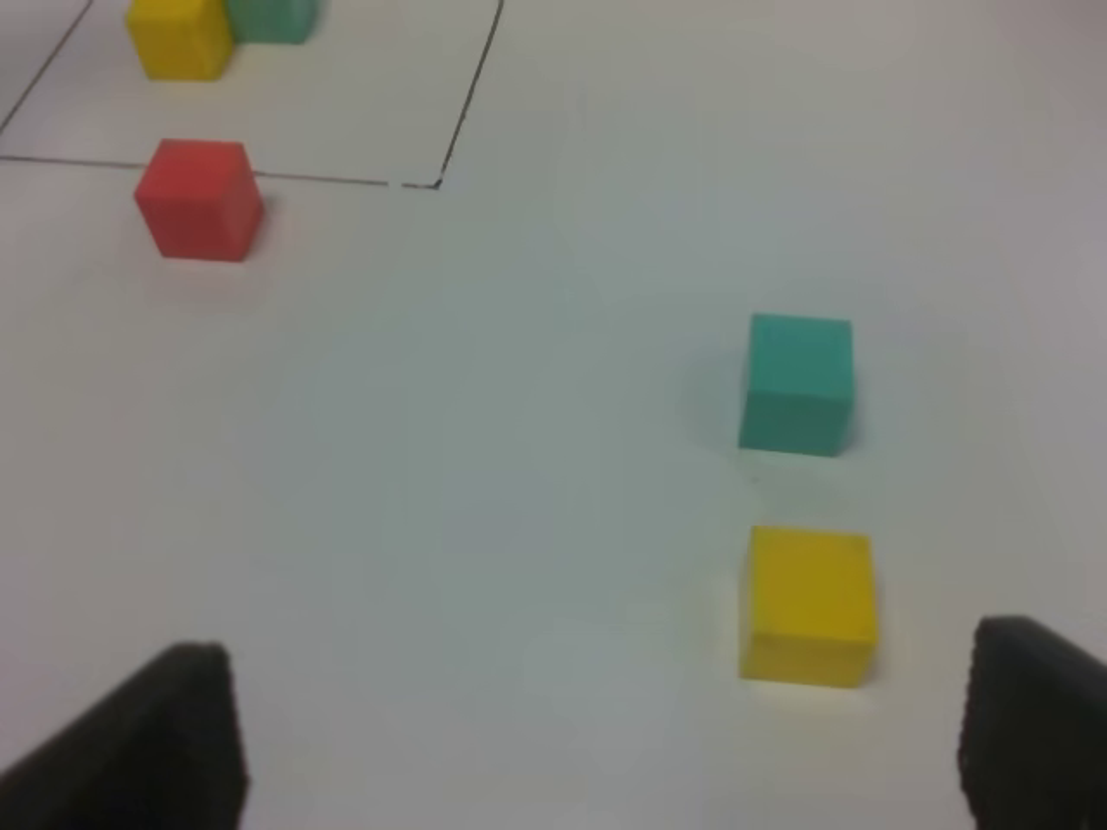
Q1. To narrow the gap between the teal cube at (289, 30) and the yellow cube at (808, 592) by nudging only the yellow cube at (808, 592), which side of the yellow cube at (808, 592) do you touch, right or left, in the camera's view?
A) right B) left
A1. A) right

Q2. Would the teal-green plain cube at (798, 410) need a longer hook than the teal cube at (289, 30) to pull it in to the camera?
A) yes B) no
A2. B) no

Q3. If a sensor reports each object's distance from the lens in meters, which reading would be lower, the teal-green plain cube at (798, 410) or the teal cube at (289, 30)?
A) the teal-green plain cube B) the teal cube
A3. A) the teal-green plain cube

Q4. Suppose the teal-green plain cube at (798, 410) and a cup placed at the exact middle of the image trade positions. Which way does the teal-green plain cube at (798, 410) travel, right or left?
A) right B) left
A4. B) left

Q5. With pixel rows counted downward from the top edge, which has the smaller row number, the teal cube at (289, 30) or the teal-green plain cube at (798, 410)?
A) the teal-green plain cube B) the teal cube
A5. B) the teal cube

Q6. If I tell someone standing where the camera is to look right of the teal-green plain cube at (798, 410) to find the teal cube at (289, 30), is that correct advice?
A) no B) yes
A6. A) no

